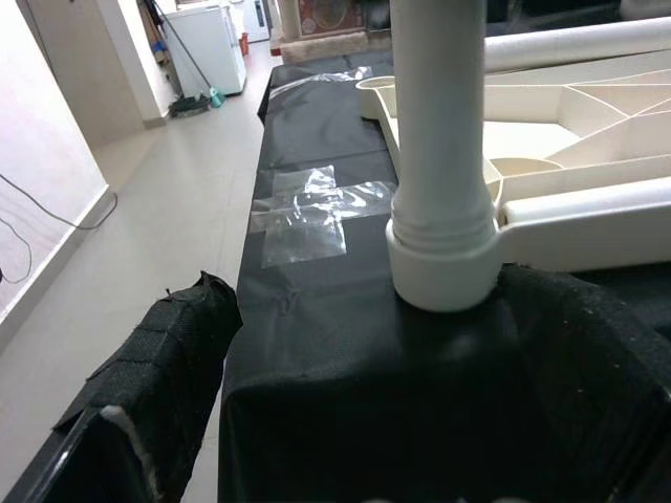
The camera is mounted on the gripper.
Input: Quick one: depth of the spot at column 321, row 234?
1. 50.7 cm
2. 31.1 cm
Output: 2
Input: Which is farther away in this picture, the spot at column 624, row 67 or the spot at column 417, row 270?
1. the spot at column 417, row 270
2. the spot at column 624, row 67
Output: 2
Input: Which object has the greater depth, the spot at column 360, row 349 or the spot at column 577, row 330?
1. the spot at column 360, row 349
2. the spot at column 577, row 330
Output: 1
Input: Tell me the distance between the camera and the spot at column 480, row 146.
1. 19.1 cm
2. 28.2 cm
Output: 1
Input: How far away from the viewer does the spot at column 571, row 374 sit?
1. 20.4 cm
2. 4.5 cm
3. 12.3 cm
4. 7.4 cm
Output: 4
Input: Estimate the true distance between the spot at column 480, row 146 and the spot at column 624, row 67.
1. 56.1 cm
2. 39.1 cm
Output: 2
